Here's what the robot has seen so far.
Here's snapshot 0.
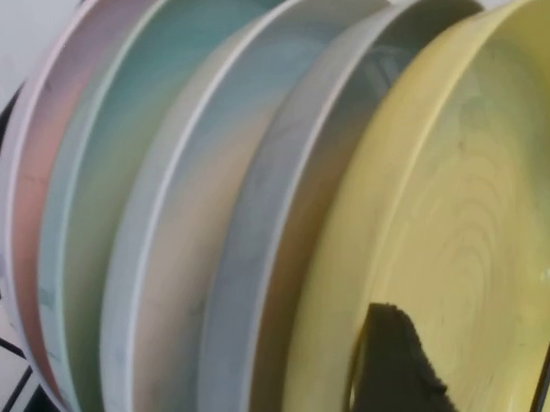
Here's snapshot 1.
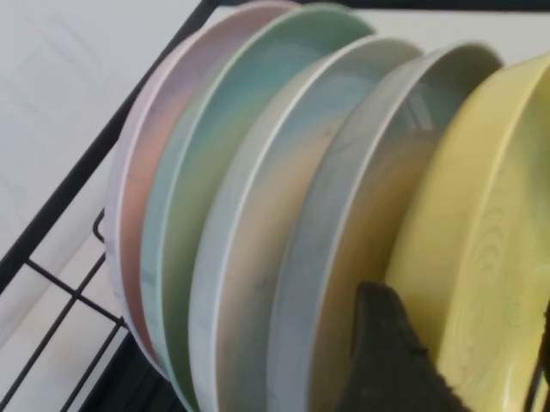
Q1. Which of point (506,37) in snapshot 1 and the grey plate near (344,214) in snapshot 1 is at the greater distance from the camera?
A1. Point (506,37) in snapshot 1.

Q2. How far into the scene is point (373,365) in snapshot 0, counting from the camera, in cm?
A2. 9.0 cm.

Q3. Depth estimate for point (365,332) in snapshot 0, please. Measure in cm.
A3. 10.2 cm.

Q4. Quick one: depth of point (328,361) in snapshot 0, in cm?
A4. 10.2 cm.

